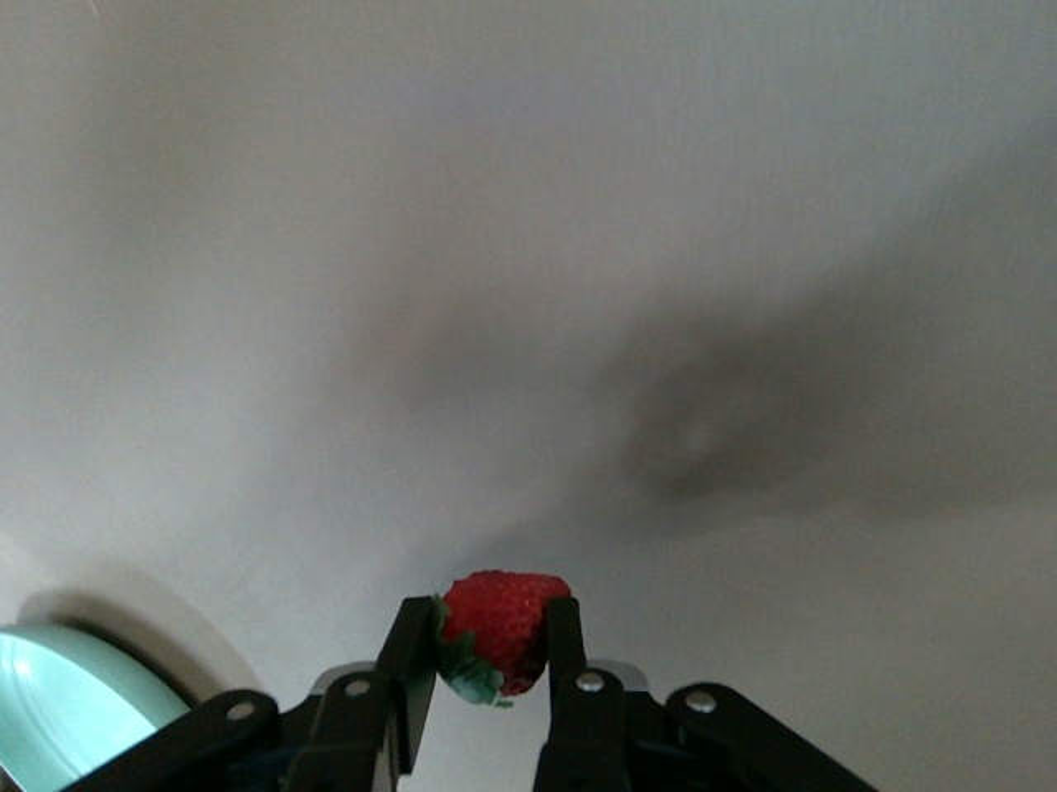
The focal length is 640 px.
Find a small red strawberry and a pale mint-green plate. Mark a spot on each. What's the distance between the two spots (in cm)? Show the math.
Small red strawberry: pixel (489, 614), depth ≈ 14.5 cm
Pale mint-green plate: pixel (78, 702), depth ≈ 36.0 cm
Gap across the image ≈ 27.8 cm
Depth gap = 36.0 − 14.5 = 21.5 cm
Straight-line distance = √(gap across the image² + depth gap²) = √(27.8² + 21.5²) = 35.1 cm
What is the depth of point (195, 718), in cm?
10.7
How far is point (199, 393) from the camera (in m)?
0.24
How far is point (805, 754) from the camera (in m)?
0.10
